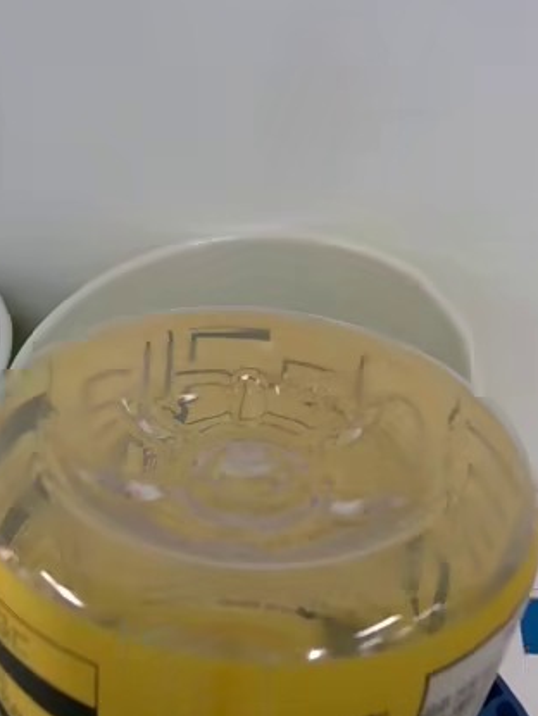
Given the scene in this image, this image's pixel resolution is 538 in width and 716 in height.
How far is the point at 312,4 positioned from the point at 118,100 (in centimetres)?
9.7

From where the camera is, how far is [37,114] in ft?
1.07

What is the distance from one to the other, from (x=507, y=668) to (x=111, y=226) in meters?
0.35

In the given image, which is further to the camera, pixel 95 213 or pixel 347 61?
pixel 95 213

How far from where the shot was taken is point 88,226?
36.7 cm

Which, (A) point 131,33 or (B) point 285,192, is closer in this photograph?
(A) point 131,33

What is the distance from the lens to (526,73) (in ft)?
1.00

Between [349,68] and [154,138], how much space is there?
0.10 meters

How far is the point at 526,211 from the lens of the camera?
347 mm

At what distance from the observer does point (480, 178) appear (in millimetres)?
337

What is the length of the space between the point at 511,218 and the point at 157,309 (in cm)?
18.6

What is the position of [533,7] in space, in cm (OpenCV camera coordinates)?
(10.6, -14.0, 28.8)

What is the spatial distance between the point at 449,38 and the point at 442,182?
6.5cm

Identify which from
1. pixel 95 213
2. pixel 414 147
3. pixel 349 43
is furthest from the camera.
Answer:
pixel 95 213

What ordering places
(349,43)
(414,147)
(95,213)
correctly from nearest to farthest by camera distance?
(349,43), (414,147), (95,213)

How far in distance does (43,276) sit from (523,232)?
26.2cm

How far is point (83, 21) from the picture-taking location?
29.7 cm

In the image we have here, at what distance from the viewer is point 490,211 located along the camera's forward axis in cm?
34.8

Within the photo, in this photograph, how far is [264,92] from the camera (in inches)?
12.37

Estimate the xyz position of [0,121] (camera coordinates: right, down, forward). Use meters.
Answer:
(-0.131, -0.115, 0.328)

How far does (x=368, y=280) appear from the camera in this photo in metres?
0.34

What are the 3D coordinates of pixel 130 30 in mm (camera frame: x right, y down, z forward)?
(-61, -142, 299)

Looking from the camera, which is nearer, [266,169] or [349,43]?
[349,43]
